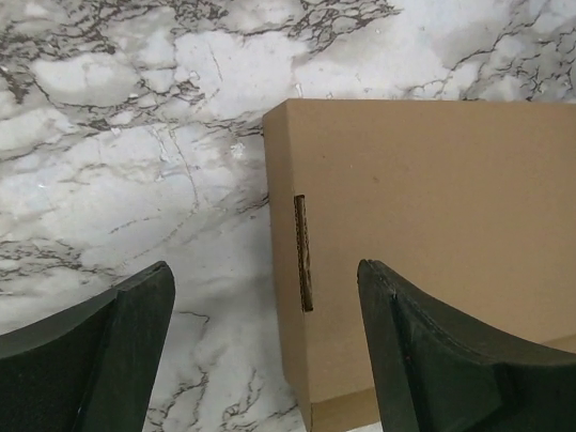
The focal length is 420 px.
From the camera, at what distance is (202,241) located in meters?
0.20

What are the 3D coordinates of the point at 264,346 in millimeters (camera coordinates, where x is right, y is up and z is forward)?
(-12, -64, 205)

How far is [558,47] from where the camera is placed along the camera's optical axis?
276 mm

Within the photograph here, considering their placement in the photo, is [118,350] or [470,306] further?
[470,306]

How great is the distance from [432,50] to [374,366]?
0.621 feet

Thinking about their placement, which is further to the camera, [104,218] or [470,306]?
[470,306]

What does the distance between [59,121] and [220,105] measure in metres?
0.07

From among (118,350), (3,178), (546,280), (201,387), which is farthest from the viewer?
(546,280)

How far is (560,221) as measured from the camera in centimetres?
23.0

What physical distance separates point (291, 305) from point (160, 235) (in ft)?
0.22

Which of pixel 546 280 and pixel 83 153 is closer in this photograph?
pixel 83 153

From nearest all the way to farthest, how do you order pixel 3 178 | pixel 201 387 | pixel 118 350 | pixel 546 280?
pixel 118 350 < pixel 3 178 < pixel 201 387 < pixel 546 280

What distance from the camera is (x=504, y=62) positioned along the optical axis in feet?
0.85

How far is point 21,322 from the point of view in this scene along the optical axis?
6.65 inches

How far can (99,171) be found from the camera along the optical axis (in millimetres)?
179

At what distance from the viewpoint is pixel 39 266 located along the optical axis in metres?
0.17

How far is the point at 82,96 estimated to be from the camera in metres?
0.18

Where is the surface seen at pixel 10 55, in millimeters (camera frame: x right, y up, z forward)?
(-112, 65, 167)

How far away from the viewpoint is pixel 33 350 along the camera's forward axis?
0.07m

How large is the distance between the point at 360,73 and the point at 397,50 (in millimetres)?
28

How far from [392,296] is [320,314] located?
78mm

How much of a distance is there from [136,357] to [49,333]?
0.03m

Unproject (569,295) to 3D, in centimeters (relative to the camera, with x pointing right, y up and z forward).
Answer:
(15.7, -4.4, 23.2)
